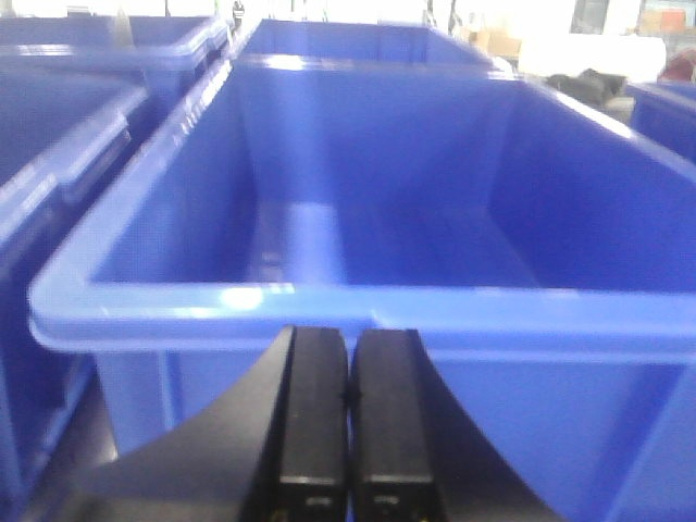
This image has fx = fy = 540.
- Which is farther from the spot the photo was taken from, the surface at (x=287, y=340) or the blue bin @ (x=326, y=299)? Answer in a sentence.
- Out of the surface at (x=287, y=340) and the blue bin @ (x=326, y=299), the one further from the camera is the blue bin @ (x=326, y=299).
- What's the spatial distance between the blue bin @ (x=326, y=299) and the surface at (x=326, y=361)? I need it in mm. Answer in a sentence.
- As the crow flies, the blue bin @ (x=326, y=299) to the surface at (x=326, y=361) is 85 millimetres.
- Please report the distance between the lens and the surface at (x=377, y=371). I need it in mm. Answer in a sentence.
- The camera sees the surface at (x=377, y=371) at a depth of 100 millimetres.
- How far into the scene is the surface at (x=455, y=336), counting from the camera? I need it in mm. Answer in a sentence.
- Looking through the camera, the surface at (x=455, y=336) is about 186 millimetres away.
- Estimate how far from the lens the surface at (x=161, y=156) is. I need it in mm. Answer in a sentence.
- The picture puts the surface at (x=161, y=156) at a depth of 312 millimetres.
